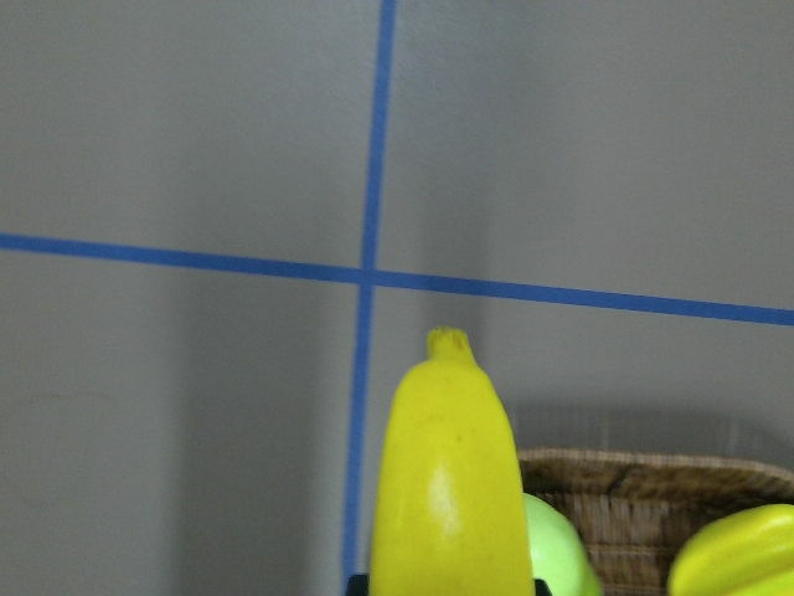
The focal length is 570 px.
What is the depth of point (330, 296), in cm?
37.9
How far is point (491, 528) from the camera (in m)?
0.122
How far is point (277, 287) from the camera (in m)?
0.380
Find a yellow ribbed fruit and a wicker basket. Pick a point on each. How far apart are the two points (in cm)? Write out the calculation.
Yellow ribbed fruit: at (450, 518), depth: about 12.2 cm
Wicker basket: at (635, 505), depth: about 36.2 cm
Difference across the image: about 16.4 cm
Depth difference = 36.2 - 12.2 = 24.0 cm
Distance = sqrt(difference across the image^2 + depth difference^2) = sqrt(16.4^2 + 24.0^2) = 29.1 cm
